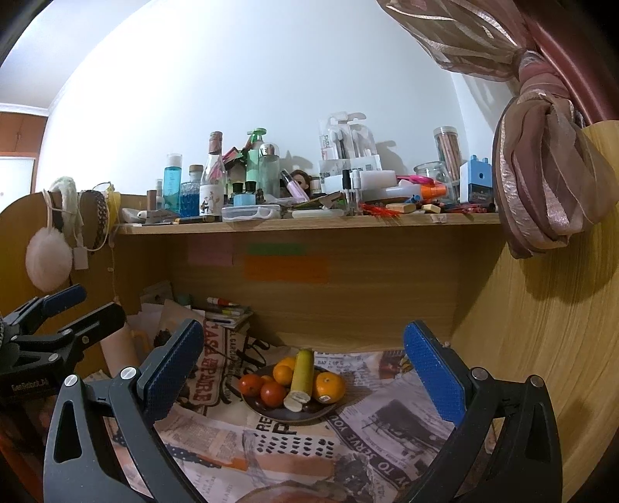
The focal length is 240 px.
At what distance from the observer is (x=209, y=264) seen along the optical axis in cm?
61.1

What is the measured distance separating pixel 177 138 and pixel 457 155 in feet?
2.443

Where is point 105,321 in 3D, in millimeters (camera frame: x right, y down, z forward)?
(-127, 42, 112)

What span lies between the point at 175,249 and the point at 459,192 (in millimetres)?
718

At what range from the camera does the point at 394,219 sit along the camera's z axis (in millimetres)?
290

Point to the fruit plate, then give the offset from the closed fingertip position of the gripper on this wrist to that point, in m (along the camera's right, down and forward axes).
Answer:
[294,416], offset (-0.015, 0.243, 0.224)

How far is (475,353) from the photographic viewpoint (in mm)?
339

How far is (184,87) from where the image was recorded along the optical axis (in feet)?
1.869

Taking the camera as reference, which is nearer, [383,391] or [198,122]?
[383,391]

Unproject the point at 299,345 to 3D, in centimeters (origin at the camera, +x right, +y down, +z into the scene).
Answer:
(-0.7, 22.6, 58.4)

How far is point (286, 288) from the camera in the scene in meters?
0.572

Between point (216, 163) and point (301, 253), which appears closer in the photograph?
point (216, 163)

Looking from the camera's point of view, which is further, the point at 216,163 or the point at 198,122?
the point at 198,122

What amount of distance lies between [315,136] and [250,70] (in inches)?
12.02

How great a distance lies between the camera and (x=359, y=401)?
1.284ft

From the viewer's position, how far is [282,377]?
39.5 cm

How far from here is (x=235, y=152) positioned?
500mm

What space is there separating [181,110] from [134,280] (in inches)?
20.83
